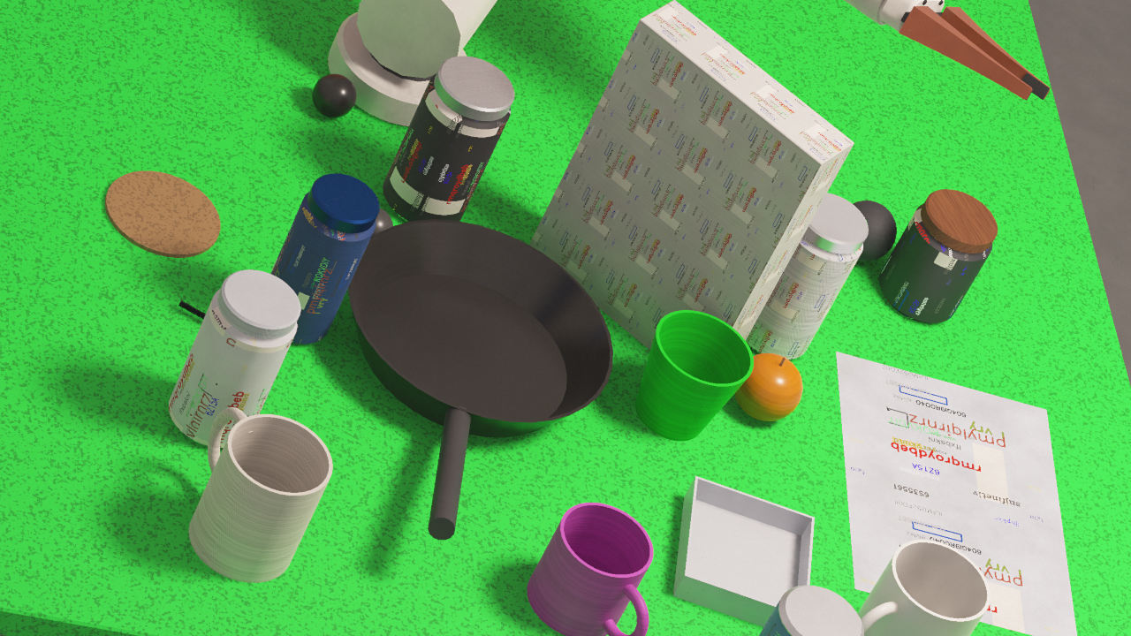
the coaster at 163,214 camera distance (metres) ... 3.43
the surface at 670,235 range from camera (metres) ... 3.47
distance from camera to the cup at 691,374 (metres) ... 3.50
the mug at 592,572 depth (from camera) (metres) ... 3.20
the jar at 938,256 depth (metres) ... 3.65
